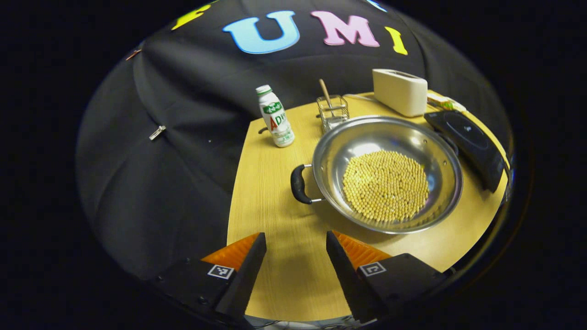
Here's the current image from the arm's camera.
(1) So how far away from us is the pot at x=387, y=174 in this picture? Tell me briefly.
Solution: The pot at x=387, y=174 appears at a camera distance of 9.5 in.
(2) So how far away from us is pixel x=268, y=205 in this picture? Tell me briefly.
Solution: Pixel x=268, y=205 appears at a camera distance of 10.7 in.
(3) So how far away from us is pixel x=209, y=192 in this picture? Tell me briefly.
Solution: Pixel x=209, y=192 appears at a camera distance of 25.0 in.
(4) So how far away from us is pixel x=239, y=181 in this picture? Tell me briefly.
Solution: Pixel x=239, y=181 appears at a camera distance of 13.4 in.
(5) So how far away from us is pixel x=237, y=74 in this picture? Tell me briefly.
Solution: Pixel x=237, y=74 appears at a camera distance of 18.4 in.
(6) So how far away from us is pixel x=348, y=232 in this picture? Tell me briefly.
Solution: Pixel x=348, y=232 appears at a camera distance of 7.7 in.
